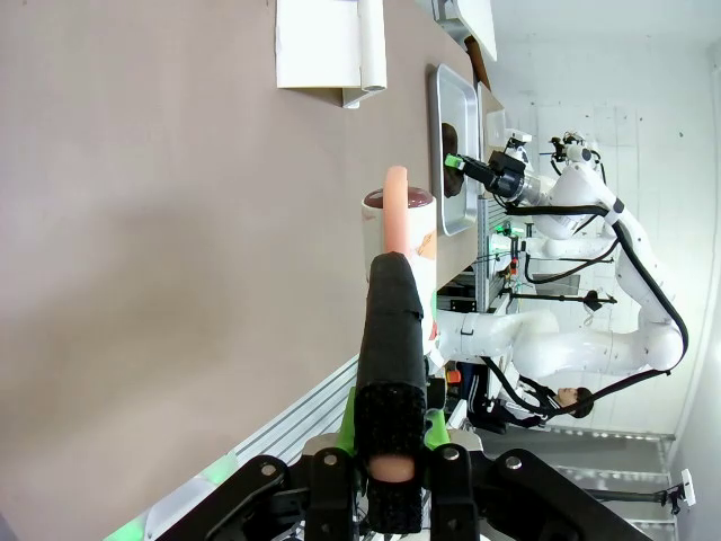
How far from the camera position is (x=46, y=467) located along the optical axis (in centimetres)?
19.1

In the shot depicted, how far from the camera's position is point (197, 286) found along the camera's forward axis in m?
0.314

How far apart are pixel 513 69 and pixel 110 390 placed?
4.025 m

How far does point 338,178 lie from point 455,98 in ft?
1.897

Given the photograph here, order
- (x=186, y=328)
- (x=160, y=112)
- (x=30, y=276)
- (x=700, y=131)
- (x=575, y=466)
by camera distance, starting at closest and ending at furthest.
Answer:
(x=30, y=276) < (x=160, y=112) < (x=186, y=328) < (x=700, y=131) < (x=575, y=466)

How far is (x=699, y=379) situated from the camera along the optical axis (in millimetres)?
2893

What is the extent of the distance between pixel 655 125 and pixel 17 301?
404.5 centimetres

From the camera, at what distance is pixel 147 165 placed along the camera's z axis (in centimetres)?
26.1

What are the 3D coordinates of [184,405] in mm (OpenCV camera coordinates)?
(-145, 105, 304)

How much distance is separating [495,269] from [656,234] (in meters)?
2.063

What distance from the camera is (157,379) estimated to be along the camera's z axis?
0.279m

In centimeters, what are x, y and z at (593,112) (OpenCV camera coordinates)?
(208.4, -147.2, 304.6)

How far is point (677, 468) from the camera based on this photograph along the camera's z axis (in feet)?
9.091

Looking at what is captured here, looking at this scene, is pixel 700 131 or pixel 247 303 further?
pixel 700 131

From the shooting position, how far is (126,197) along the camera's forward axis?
0.249 meters

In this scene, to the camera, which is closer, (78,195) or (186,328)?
(78,195)

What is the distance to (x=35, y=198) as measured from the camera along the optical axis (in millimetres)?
188

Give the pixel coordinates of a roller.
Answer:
[402,200]
